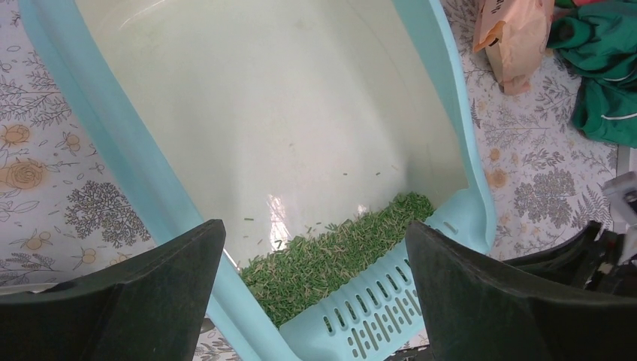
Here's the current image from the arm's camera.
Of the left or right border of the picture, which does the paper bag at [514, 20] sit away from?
left

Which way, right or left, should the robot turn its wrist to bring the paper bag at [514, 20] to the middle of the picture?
right

